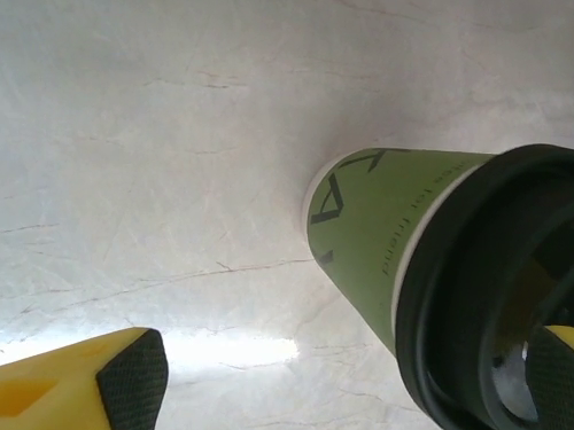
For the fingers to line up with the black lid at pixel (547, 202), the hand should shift 5.1 cm to the right.
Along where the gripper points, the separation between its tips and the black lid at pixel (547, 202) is 3.1 cm.
